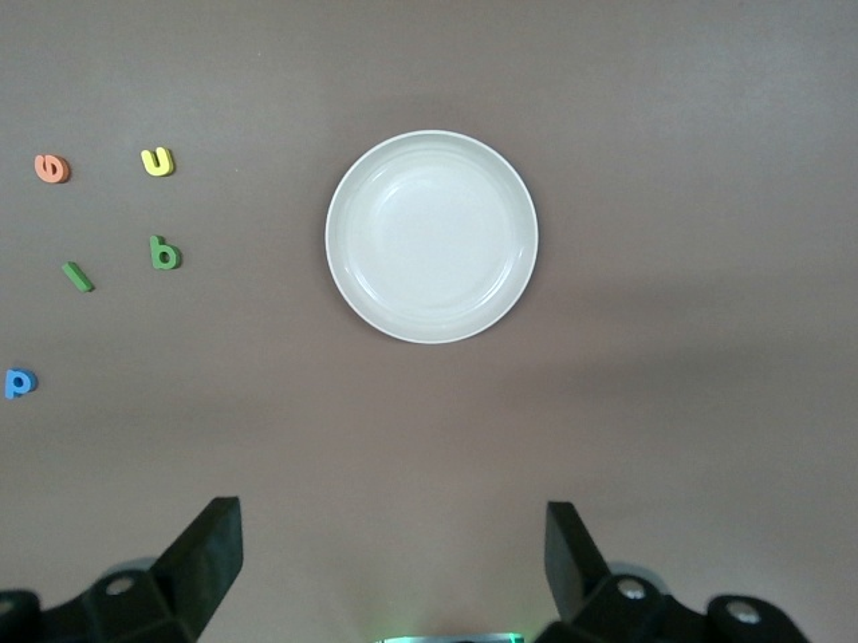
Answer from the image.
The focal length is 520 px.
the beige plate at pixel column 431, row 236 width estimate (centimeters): 20
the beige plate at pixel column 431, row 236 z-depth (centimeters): 50
